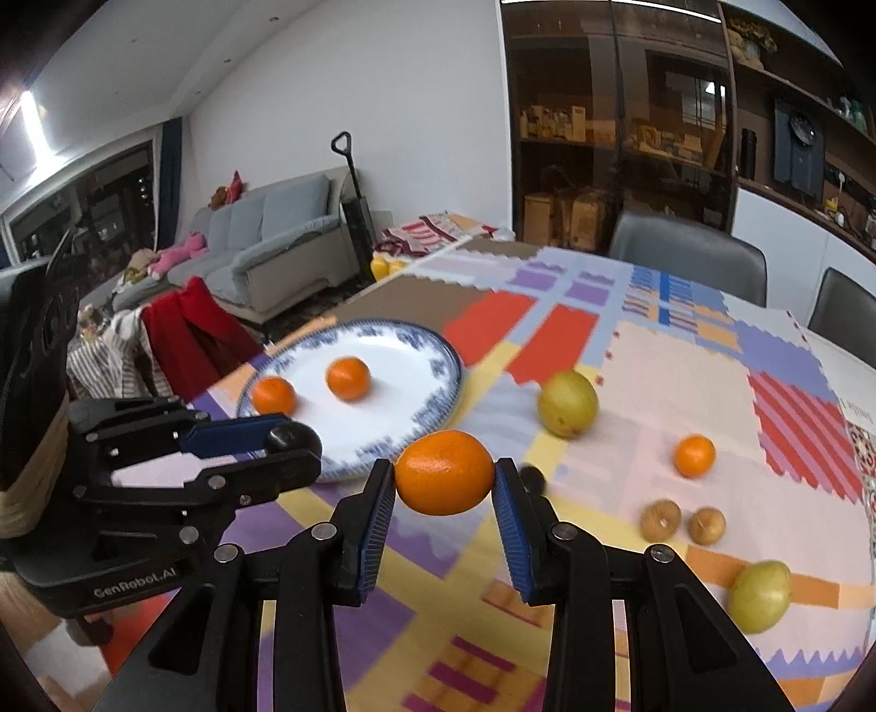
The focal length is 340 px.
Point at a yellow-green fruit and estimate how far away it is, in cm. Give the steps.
Pixel: (567, 398)
Endpoints: (545, 427), (590, 382)
Size in pixels = √((590 - 545)² + (427 - 382)²) = 64 px
Physical size ≈ 4.6 cm
Distance from the camera = focal length · physical size / size in pixels = 340 · 4.6 / 64 = 24.4 cm
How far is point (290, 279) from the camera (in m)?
1.76
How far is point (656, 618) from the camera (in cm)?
4.4
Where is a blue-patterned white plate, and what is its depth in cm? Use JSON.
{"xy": [415, 367], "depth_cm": 32.3}
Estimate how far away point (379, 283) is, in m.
0.51
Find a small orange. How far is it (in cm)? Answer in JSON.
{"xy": [695, 453], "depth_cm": 18.9}
